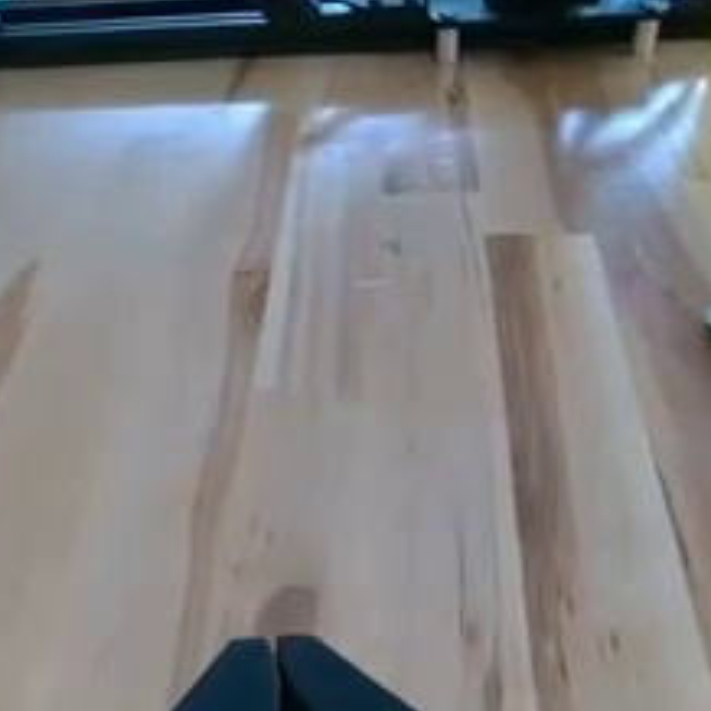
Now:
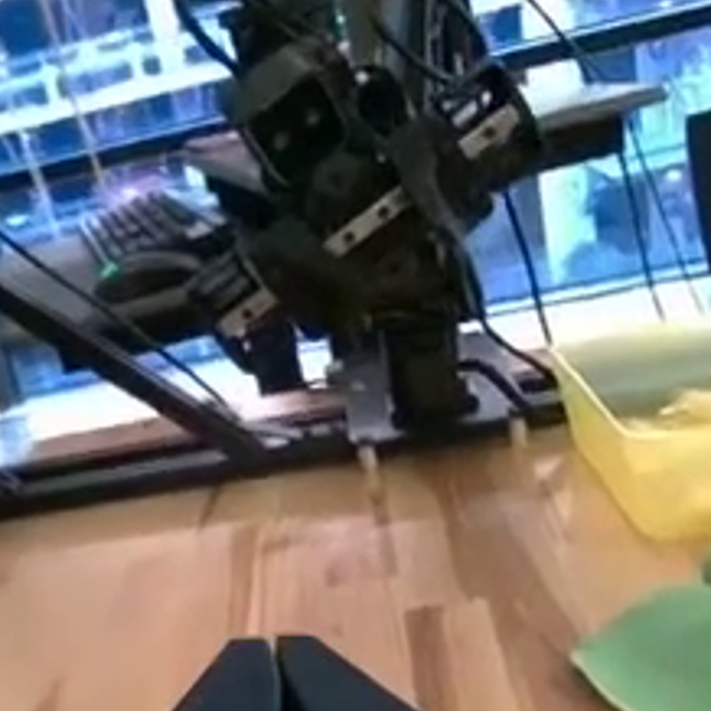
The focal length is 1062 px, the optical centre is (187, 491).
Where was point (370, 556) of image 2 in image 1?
[442, 164]
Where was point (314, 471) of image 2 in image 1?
[376, 54]
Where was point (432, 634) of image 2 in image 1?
[520, 267]
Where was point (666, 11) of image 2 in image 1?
out of view
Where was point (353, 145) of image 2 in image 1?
out of view
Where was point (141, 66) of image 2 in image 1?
out of view
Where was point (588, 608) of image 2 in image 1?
out of view
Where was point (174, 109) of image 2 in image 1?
out of view
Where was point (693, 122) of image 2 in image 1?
out of view
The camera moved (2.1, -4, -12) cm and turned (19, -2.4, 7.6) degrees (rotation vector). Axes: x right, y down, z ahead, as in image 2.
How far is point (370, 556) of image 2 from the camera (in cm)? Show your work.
In image 1: (442, 164)
Lens distortion: small
With the camera's turn undone = (442, 164) rotated by (-19, 2.4, -7.6) degrees = (455, 491)
Parallax in x = 455 - 370 = 85 px
Pixels from centre = 455 - 187 = 268 px
Depth = (focal length × move right - pixels from centre × move ahead) / parallax = (1062 × 2.1 - 268 × (-12)) / 85 = (2230.2 - (-3216)) / 85 = 5446.2 / 85 = 64.1 cm
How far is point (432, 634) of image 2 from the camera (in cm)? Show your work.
In image 1: (520, 267)
Lens distortion: small
With the camera's turn undone = (520, 267) rotated by (-19, 2.4, -7.6) degrees = (553, 577)
Parallax in x = 553 - 432 = 121 px
Pixels from centre = 553 - 187 = 366 px
Depth = (focal length × move right - pixels from centre × move ahead) / parallax = (1062 × 2.1 - 366 × (-12)) / 121 = (2230.2 - (-4392)) / 121 = 6622.2 / 121 = 54.7 cm
